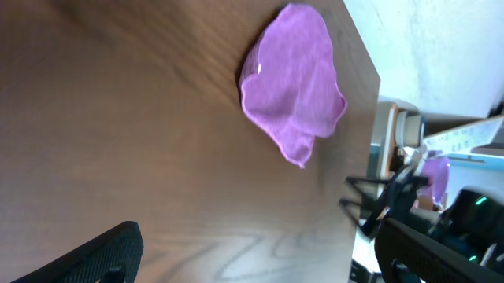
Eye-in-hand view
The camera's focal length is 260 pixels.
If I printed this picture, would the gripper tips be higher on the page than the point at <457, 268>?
Yes
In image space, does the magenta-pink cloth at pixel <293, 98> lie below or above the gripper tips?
Above
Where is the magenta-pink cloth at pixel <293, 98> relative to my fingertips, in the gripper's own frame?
6.4 cm to the right, 4.8 cm down, 33.8 cm forward
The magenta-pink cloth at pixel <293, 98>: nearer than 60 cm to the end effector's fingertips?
Yes
